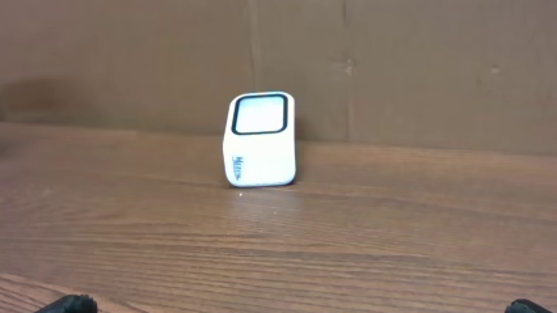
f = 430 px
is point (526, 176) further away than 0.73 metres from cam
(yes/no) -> no
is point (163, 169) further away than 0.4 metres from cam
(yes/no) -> yes
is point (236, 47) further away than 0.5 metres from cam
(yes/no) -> yes
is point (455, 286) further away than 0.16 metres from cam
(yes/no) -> yes
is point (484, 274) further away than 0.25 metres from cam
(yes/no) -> yes
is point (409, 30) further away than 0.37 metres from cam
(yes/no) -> yes
